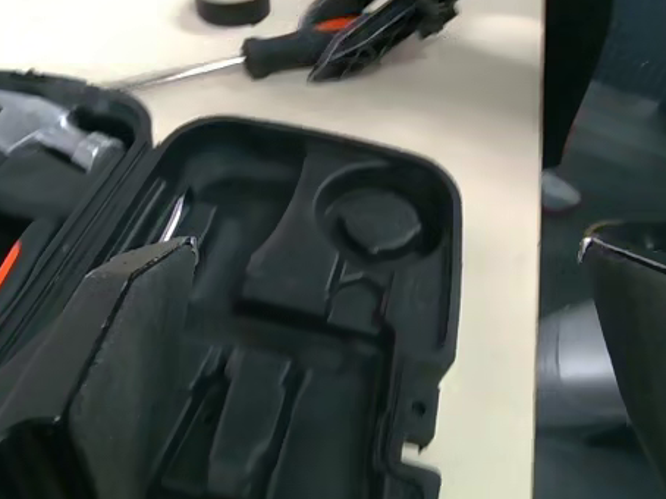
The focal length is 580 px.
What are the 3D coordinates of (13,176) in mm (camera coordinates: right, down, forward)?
(-140, -32, 254)

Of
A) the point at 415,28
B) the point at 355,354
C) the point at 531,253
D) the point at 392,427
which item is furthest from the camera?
the point at 415,28

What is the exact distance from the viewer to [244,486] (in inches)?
7.19

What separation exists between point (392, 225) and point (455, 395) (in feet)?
0.249

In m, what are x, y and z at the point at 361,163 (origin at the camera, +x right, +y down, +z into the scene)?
(0.013, -0.040, 0.270)

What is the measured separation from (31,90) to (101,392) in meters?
0.273

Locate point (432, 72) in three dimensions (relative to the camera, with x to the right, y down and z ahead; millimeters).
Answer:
(61, -110, 354)

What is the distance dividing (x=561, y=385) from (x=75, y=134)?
400 mm

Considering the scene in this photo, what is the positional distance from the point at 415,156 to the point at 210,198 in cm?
9.7

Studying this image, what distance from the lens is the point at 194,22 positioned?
1.239ft

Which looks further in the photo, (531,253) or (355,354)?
(531,253)

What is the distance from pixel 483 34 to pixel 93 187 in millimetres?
274

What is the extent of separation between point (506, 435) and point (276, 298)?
10.0 centimetres

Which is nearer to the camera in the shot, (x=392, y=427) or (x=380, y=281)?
(x=392, y=427)

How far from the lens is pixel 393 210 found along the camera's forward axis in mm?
259

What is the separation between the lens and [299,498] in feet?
0.635

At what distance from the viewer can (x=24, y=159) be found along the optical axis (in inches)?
10.33

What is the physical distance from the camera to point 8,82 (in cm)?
28.9

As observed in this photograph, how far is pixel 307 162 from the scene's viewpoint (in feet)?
0.877

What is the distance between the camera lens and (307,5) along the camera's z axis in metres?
0.395

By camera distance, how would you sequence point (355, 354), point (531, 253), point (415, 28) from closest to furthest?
1. point (355, 354)
2. point (531, 253)
3. point (415, 28)

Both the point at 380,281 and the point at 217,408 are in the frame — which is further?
the point at 380,281

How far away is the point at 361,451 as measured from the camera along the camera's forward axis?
0.669 feet
